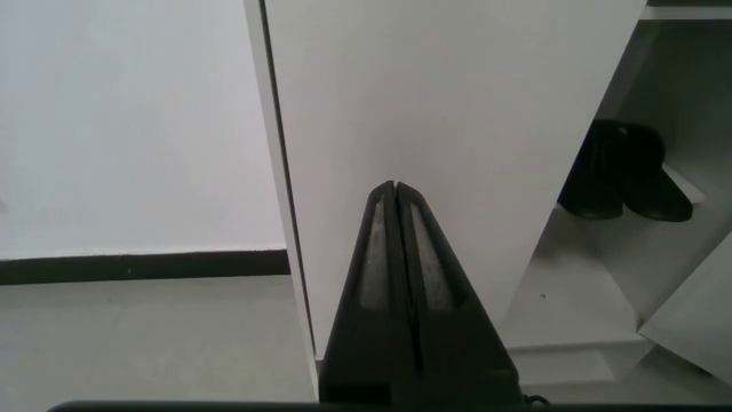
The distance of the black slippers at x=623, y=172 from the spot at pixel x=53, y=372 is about 90.3 cm.
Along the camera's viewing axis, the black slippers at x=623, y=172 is 44.4 cm out.
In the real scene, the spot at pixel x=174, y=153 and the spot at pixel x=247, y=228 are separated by 18.0 cm, point to point.
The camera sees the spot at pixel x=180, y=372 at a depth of 62.3 cm.
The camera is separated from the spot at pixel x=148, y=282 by 75.1 cm.
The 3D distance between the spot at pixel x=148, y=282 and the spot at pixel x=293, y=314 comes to 31.1 cm.
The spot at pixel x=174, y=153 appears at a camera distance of 59.0 cm.
